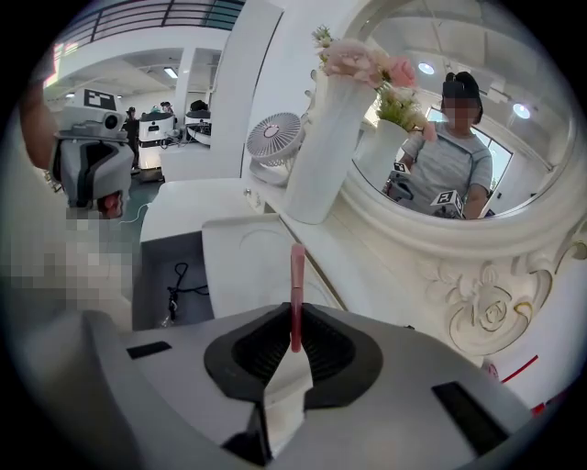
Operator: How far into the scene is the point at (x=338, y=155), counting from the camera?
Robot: About 7.2in
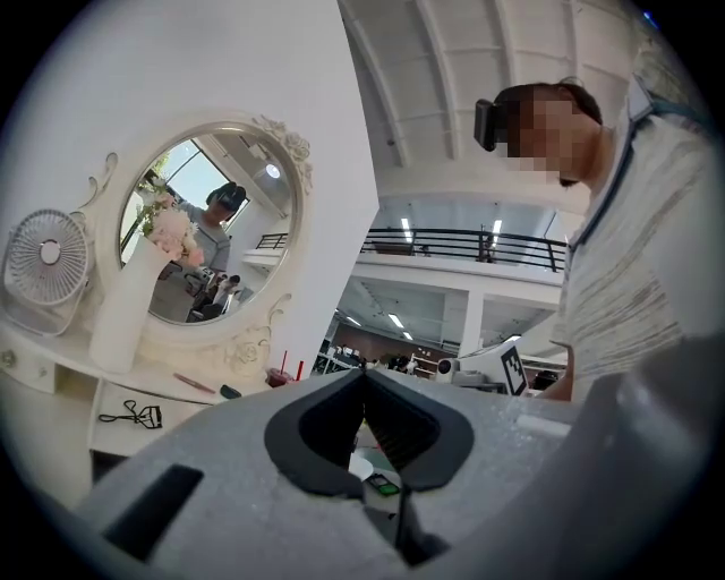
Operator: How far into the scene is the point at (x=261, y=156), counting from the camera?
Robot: About 16.2in
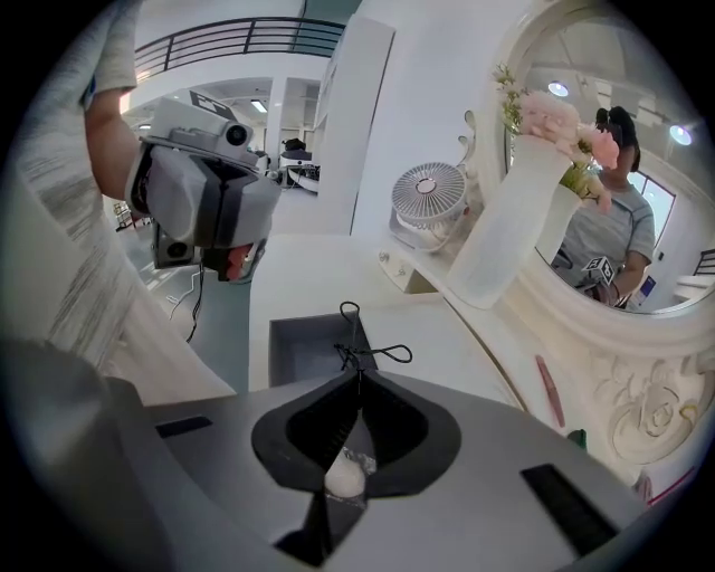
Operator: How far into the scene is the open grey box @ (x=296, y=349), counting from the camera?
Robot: About 8.3in
